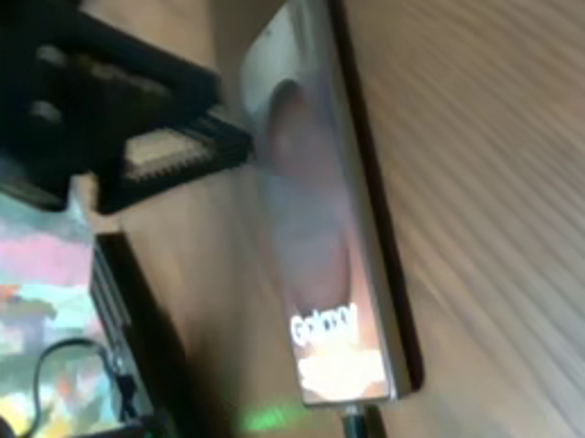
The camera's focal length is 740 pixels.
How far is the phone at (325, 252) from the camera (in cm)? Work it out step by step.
Real span ~ 15.8 cm
Edge pixels: (275, 15), (357, 402)
Apparent span = sqrt((357 - 275)**2 + (402 - 15)**2) = 396 px
Distance = focal length * real span / apparent span = 740 * 15.8 / 396 = 29.5 cm
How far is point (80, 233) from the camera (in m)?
1.02
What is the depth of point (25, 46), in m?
0.26
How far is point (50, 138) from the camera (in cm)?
26.1
